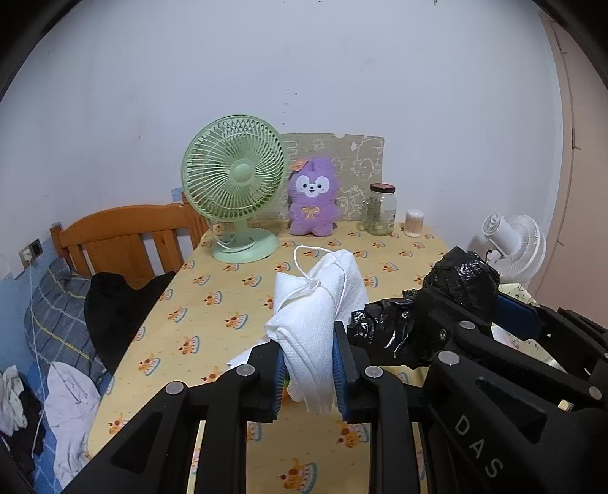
Work out whether the surface at column 379, row 132 or the surface at column 437, row 289 is the more distant one. Answer in a sentence.
Answer: I'd go with the surface at column 379, row 132.
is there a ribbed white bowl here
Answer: No
Judge whether the purple plush toy lies more than 40 cm away from the camera.
Answer: Yes
